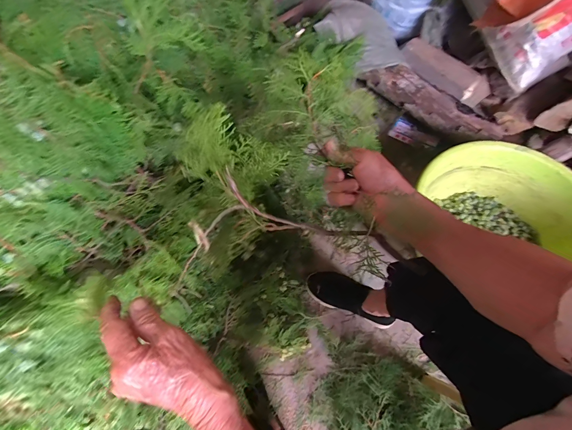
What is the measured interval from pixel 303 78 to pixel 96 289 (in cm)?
34.7

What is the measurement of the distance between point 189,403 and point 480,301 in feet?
1.04

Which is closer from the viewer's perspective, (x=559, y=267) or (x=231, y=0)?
(x=559, y=267)

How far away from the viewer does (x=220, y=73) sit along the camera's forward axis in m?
0.69

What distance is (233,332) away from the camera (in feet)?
2.31

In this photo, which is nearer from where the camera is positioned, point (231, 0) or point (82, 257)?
point (82, 257)

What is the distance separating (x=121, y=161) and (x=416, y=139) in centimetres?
90.3

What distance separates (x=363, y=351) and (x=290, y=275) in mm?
261

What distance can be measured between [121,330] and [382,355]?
2.152 feet

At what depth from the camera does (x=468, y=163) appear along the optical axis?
0.80m

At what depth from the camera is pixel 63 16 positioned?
1.581 feet

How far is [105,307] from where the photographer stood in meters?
0.27

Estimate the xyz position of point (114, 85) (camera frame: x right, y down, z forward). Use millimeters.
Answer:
(-275, -207, 473)

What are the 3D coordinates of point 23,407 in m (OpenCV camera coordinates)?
(-0.410, 0.301, 0.461)

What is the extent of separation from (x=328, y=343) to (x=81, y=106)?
69.9 cm

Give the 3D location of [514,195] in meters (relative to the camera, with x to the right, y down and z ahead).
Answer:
(0.631, -0.054, 0.814)

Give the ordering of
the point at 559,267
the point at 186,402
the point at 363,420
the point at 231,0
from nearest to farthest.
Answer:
1. the point at 186,402
2. the point at 559,267
3. the point at 363,420
4. the point at 231,0

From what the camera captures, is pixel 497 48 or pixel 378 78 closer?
pixel 497 48

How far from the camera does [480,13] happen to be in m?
0.88

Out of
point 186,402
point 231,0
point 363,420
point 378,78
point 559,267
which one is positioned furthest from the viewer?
point 378,78

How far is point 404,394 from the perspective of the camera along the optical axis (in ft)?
2.25

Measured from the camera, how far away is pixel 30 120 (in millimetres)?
413

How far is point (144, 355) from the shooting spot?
0.801 feet
